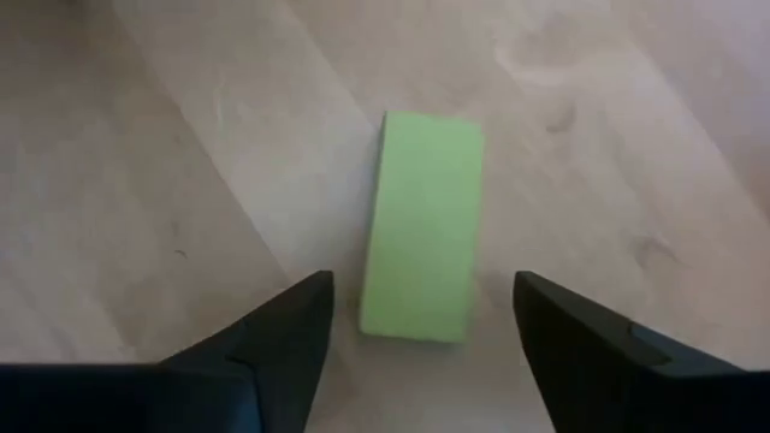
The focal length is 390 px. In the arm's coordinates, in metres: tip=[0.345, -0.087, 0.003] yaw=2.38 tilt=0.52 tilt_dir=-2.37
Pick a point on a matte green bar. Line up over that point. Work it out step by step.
Matte green bar: at (424, 307)
Spot straight below the gripper: (424, 284)
Error right in the picture ≈ -0.001 m
Error up in the picture ≈ -0.006 m
Picture right, in the arm's axes = (cos(yaw), sin(yaw)) = (cos(2.38), sin(2.38)) = (-0.724, 0.690)
Picture up, in the arm's axes = (-sin(yaw), cos(yaw)) = (-0.690, -0.724)
Move = error right · picture right + error up · picture up = -0.001 · (-0.724, 0.690) + (-0.006) · (-0.690, -0.724) = (0.005, 0.004) m
New position = tip + move = (0.345, -0.087) + (0.005, 0.004) = (0.350, -0.083) m
Distance to move = √(0.005² + 0.004²) = 0.006 m
Lined up before moving (within 0.02 m)? 0.006 < 0.02, so yes
